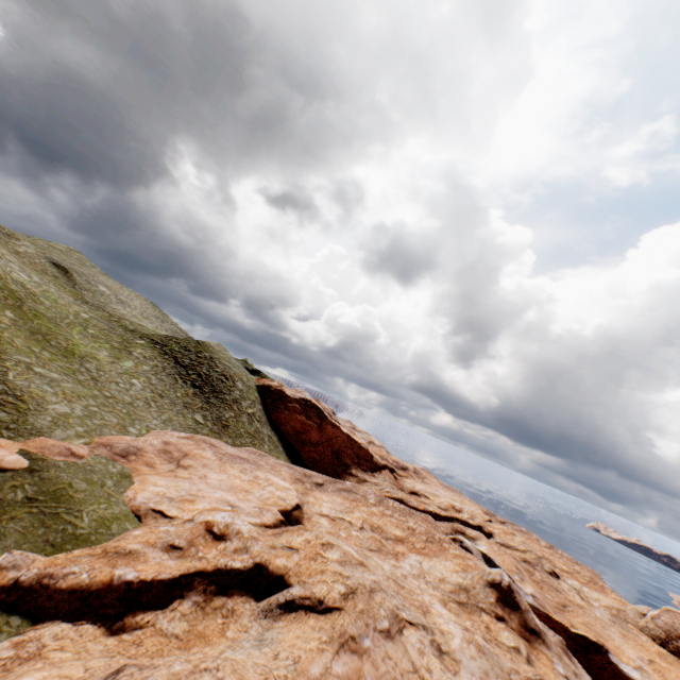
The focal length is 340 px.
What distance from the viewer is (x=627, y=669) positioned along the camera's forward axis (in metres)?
29.9

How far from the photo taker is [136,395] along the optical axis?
113 ft

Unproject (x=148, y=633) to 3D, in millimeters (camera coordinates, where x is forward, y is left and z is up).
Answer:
(14289, 8060, -12347)

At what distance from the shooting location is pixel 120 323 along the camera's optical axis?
2002 inches

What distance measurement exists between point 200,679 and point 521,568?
41.5 metres

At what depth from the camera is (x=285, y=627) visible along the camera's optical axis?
627 inches

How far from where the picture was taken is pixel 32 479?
18.5m

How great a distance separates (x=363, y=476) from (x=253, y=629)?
1521 inches

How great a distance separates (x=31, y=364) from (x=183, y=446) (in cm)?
1341

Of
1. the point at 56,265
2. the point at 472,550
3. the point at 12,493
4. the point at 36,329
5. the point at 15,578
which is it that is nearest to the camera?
the point at 15,578

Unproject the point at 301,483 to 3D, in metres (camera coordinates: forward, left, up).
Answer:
(35.97, 4.10, -15.23)

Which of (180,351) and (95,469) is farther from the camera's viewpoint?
(180,351)

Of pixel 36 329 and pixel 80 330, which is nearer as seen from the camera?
pixel 36 329

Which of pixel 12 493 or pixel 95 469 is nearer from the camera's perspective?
pixel 12 493

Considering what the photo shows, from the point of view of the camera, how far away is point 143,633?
1429 centimetres

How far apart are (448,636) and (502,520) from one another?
59.6m

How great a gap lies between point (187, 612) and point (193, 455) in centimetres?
1553

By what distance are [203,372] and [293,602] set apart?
34388mm

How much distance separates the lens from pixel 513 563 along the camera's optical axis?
127ft

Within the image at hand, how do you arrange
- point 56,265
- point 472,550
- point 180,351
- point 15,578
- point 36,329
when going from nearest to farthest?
point 15,578, point 36,329, point 472,550, point 180,351, point 56,265

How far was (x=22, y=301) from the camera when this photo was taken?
115 ft

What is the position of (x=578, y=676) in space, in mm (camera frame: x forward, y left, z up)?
(24812, -17408, -24541)

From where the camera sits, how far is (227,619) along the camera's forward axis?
1596cm
